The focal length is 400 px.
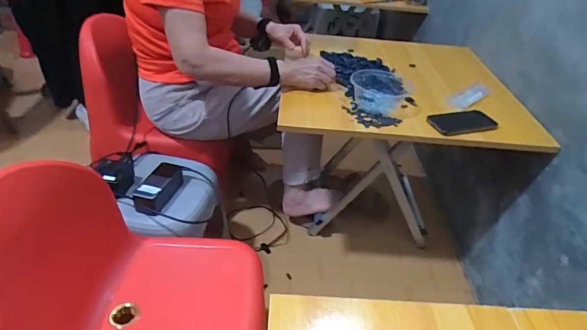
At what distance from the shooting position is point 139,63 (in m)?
1.019

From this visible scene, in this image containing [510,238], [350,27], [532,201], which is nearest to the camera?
[532,201]

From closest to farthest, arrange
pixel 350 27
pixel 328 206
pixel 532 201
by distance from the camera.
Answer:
pixel 532 201 < pixel 328 206 < pixel 350 27

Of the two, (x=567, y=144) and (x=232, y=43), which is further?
(x=232, y=43)

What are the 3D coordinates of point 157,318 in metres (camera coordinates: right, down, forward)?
(-0.237, 0.266, 0.688)

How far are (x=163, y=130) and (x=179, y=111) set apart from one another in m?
0.091

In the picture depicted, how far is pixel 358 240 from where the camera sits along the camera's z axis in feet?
4.207

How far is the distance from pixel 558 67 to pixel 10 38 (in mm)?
2611

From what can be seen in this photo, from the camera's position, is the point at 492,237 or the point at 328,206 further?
the point at 328,206

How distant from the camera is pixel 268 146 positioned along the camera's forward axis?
1.577 meters

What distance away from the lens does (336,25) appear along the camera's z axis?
2.569 metres

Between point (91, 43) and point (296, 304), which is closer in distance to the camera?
point (296, 304)

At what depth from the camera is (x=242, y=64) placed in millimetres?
908

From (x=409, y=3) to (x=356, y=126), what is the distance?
3.865 ft

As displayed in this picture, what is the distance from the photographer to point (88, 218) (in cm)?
67.7

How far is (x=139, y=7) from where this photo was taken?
0.875m

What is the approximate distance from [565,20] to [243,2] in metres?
1.688

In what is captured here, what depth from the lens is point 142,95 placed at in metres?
1.050

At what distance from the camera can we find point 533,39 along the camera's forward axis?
103.7 cm

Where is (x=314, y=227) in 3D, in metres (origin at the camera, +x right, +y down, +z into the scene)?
(0.068, 0.200, 1.269)

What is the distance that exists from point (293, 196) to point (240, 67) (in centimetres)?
45.2

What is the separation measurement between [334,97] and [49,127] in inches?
55.40

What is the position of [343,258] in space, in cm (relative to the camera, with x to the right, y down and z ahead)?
(15.4, 28.7, 121.7)
